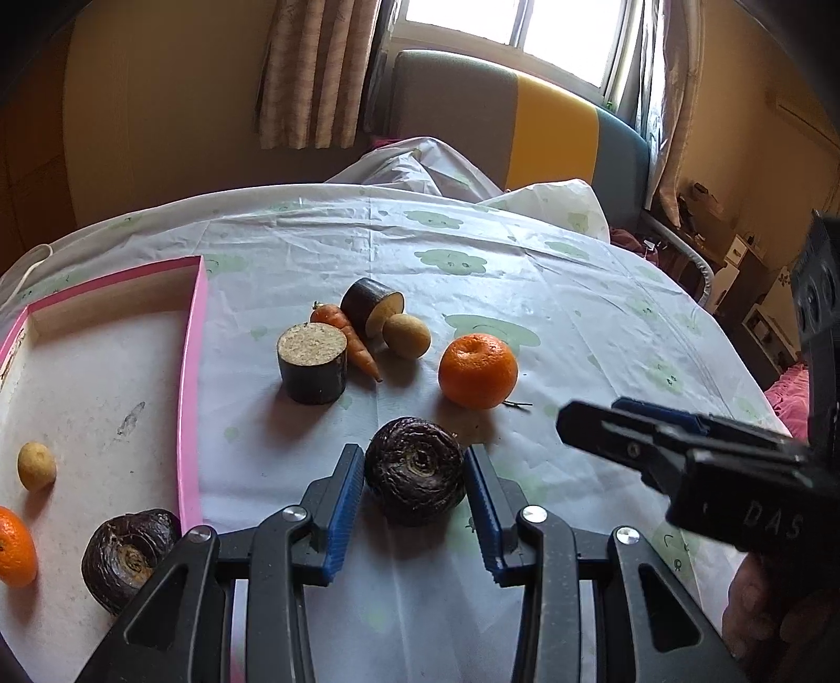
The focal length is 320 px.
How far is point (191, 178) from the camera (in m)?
0.853
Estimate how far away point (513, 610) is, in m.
0.098
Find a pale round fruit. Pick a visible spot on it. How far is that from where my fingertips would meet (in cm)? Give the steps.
Where the fingertips would meet: at (412, 451), depth: about 13.1 cm
Pale round fruit: at (407, 335), depth: about 17.6 cm
Ahead = object depth - fingertip depth = 17.6 - 13.1 = 4.5 cm
Right of the fingertips: about -0.3 cm
Down from the fingertips: about -5.2 cm
Total distance = sqrt(ahead^2 + right^2 + down^2) = sqrt(4.5^2 + (-0.3)^2 + (-5.2)^2) = 6.9 cm
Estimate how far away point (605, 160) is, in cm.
89.4
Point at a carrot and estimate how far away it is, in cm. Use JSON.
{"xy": [328, 314], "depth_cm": 17.6}
